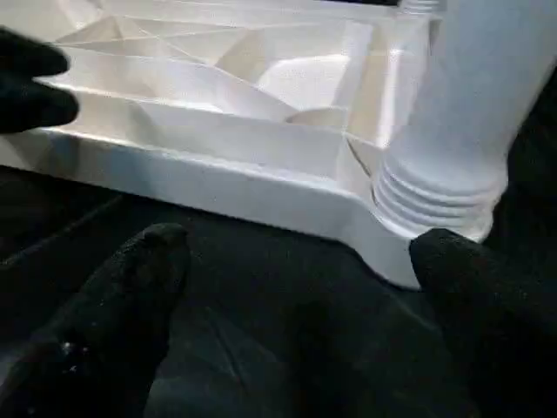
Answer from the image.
At what distance from the camera does the point at [530, 208] appear? Reply in plain English.
Answer: The distance from the camera to the point at [530, 208] is 24.2 cm.
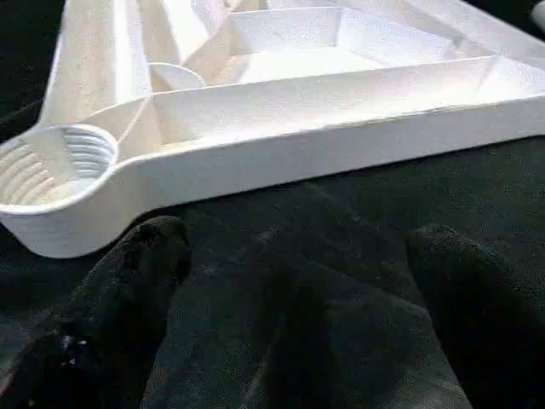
At what distance from the camera does the point at [97, 336] appear? Reply in plain English.
Answer: The distance from the camera to the point at [97, 336] is 5.7 cm.
